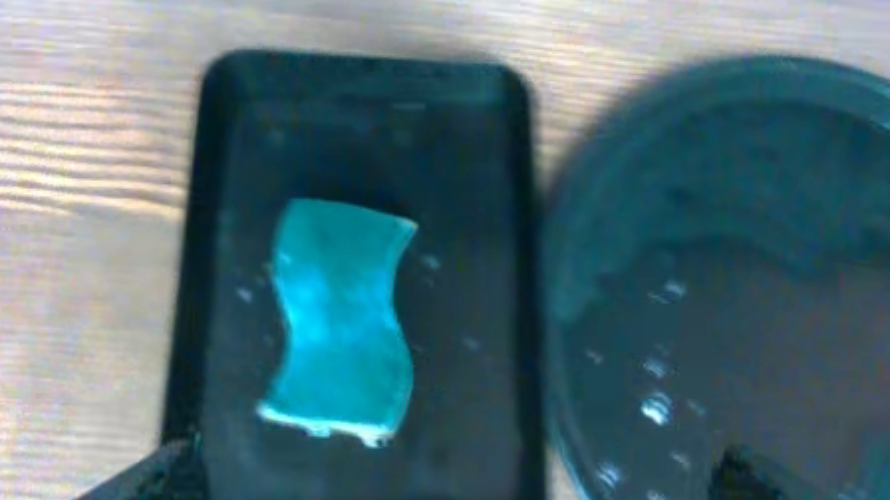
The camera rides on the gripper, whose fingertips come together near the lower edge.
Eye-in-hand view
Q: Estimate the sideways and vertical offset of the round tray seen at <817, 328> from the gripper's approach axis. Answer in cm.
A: right by 21.6, then down by 14.3
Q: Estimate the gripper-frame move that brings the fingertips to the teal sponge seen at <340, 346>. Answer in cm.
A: left by 6.1, then down by 11.6, then forward by 20.1
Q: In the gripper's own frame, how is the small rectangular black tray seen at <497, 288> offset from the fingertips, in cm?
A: right by 2.1, then down by 11.3, then forward by 25.6
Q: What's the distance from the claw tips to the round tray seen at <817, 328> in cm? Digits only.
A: 36.7
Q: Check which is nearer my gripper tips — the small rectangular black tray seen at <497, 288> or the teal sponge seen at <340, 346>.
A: teal sponge
